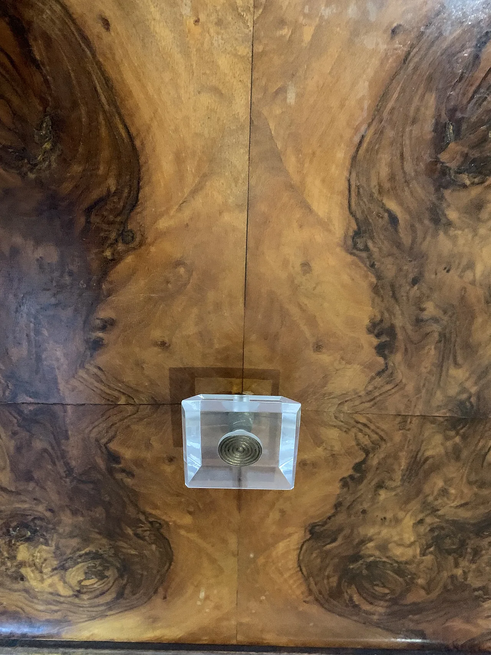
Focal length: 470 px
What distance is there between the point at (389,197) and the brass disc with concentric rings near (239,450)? 13 centimeters
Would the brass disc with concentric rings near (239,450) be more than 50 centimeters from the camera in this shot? no
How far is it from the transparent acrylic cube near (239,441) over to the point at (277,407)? 2 centimeters
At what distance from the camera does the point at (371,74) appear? 20 centimeters
